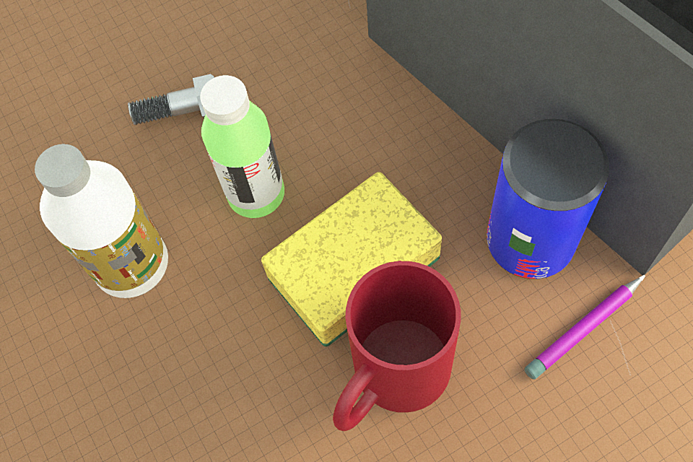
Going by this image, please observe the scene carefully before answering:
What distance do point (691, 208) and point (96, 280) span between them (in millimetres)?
410

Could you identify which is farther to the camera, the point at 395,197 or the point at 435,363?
the point at 395,197

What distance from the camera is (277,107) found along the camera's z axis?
0.72 m

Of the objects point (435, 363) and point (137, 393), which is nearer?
point (435, 363)

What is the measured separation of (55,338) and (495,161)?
14.20 inches

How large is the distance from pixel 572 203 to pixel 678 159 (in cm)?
6.6

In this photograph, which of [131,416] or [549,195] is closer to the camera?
[549,195]

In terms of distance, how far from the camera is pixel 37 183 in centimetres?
69.9

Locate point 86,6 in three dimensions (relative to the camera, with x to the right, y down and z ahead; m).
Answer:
(-0.231, -0.200, 0.772)

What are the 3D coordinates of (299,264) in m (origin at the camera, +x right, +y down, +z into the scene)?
(-0.033, 0.024, 0.614)

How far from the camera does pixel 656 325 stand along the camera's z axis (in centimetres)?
62.0

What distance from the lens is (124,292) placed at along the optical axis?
0.64 m

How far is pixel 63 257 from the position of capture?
67.0cm

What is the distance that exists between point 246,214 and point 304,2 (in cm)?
21.1

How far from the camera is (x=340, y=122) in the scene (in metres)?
0.71

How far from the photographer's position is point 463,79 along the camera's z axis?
2.149ft

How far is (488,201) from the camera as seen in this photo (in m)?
0.67

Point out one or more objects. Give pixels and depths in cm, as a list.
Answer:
- sponge (348, 253): 61.6 cm
- bolt (170, 103): 69.5 cm
